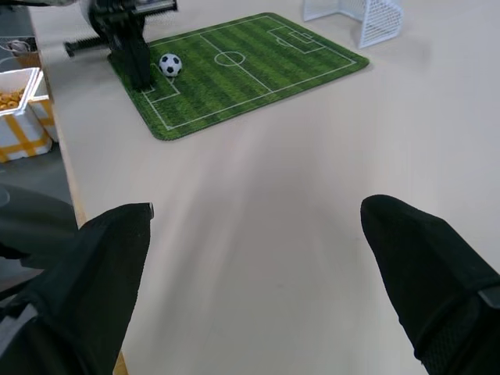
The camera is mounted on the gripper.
| the soccer ball depth from viewpoint (centimeters) | 31.2 |
| the soccer ball grasp width (centimeters) | 2.4 |
